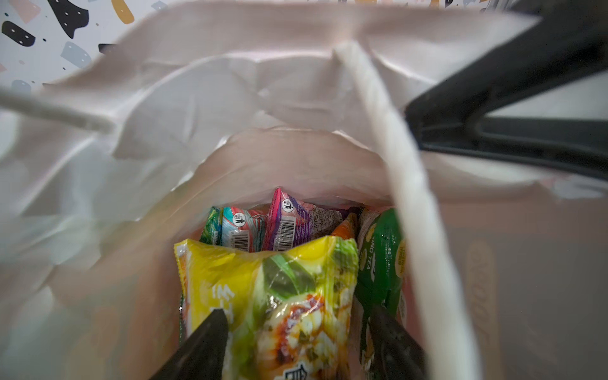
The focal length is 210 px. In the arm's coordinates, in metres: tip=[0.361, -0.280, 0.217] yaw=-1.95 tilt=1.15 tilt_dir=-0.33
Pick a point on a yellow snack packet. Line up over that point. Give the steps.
Yellow snack packet: at (263, 288)
Spot straight below the gripper: (300, 318)
Offset right in the image: about -0.012 m
Offset up in the image: about 0.006 m
Image right, in the arm's axes = (cos(yaw), sin(yaw)) = (cos(-1.95), sin(-1.95)) = (-0.370, -0.929)
Image up, in the arm's axes = (-sin(yaw), cos(yaw)) = (0.929, -0.370)
Move = offset right * image right + offset up * image up = -0.012 * (-0.370, -0.929) + 0.006 * (0.929, -0.370) = (0.010, 0.009) m
Target = tip + move = (0.361, -0.280) + (0.010, 0.009) = (0.371, -0.271) m
Distance to move = sqrt(0.010^2 + 0.009^2) = 0.013 m
Lined up before the move (within 0.02 m)? 0.013 < 0.02, so yes
